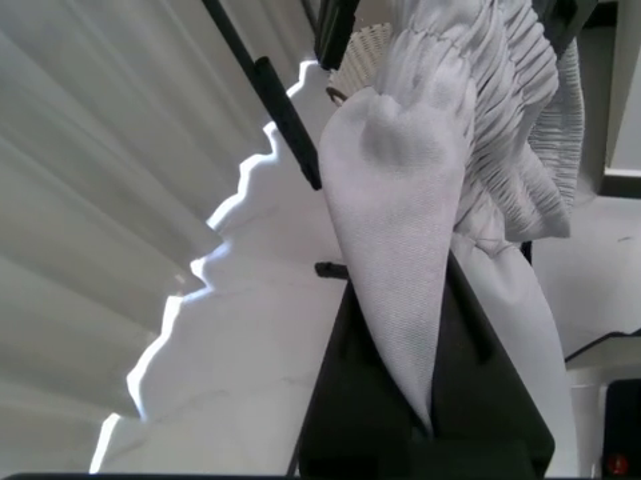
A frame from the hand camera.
Between point column 291, row 55 and point column 602, row 40, what's the distance in centimeters?
roughly 119 cm

What depth does the camera see point column 291, row 55 at in centimeters?
roughly 184 cm

What's the distance to point column 180, row 243 from the camera position in centimeters?
roughly 143 cm

Need the closer of point column 211, row 199 and point column 67, row 296 to the camera.
point column 67, row 296

Next: point column 78, row 387 or point column 602, row 40, which is closer to the camera?
point column 78, row 387

i need the depth for point column 207, row 455
(Unit: centimeters)
roughly 117 cm

Distance between point column 78, row 387 and point column 207, row 455 please
(Unit: centimeters)
roughly 39 cm

